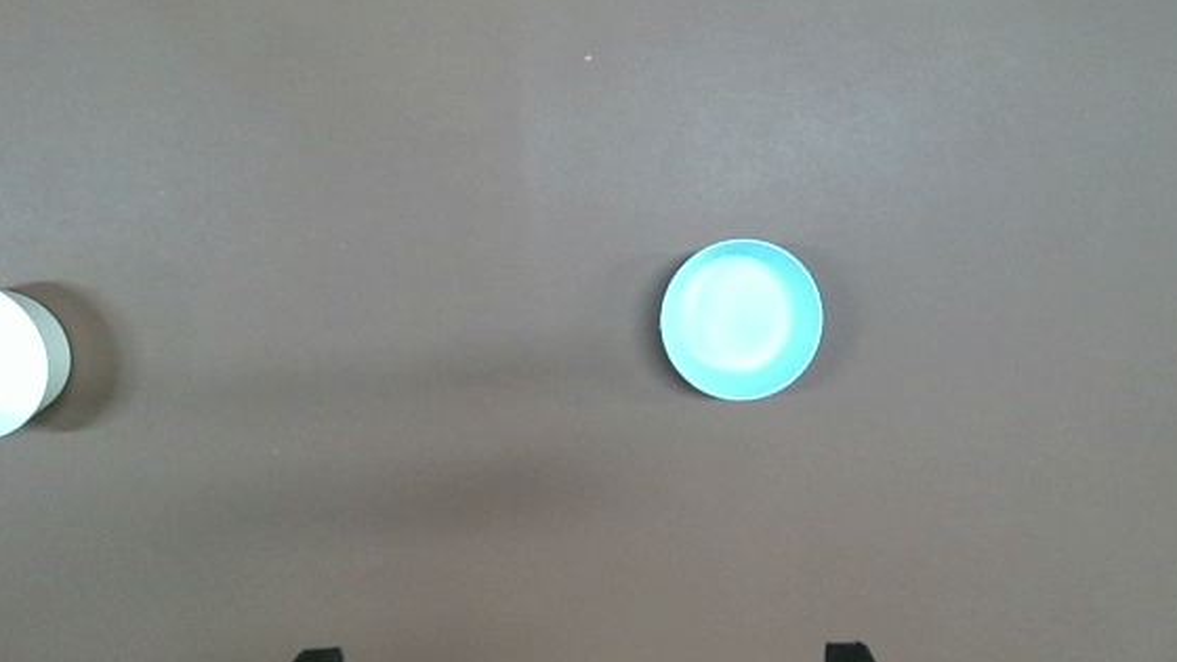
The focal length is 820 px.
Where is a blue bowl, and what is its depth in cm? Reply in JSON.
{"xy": [740, 320], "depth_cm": 62.7}
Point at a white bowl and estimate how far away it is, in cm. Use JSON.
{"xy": [1, 360], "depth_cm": 61.6}
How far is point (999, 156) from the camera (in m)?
0.624
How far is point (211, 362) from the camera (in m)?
0.650
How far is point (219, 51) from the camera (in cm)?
61.0
